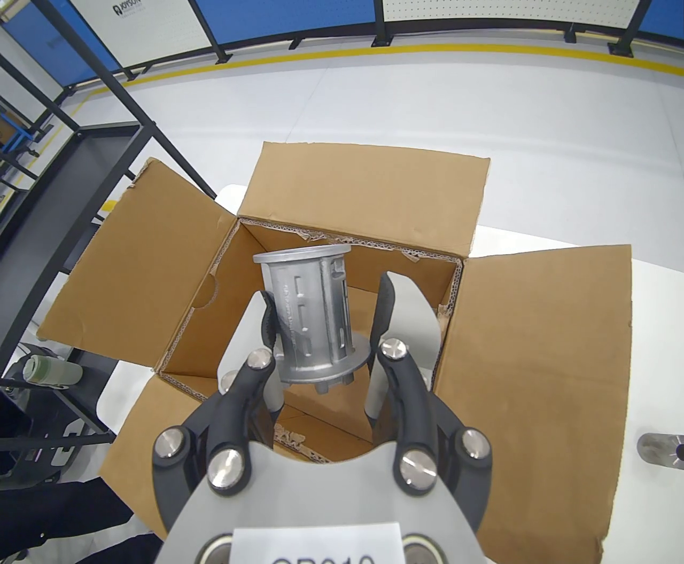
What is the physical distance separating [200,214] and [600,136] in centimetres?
177.4

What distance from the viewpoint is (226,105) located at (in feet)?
6.08

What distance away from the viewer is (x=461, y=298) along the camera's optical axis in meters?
0.24

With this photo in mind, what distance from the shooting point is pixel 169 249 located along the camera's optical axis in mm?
304

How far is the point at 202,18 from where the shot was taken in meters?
1.86

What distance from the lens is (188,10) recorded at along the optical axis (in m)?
1.80

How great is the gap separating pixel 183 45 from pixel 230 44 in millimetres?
442

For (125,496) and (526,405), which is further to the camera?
(125,496)

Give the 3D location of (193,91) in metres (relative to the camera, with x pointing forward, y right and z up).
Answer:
(2.057, -1.202, 1.578)

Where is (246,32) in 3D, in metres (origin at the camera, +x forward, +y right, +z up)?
(1.929, -0.730, 1.985)

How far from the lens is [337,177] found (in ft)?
1.07

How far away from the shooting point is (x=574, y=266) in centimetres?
18.6

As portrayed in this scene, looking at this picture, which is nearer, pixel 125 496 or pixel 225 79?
pixel 125 496

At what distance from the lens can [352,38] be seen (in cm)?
190.2

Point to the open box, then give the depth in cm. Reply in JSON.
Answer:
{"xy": [364, 187], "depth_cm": 31.3}

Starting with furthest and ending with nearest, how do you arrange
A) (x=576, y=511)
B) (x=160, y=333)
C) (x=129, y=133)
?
(x=129, y=133), (x=160, y=333), (x=576, y=511)

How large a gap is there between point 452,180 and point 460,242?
75mm

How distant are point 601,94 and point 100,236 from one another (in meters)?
2.14
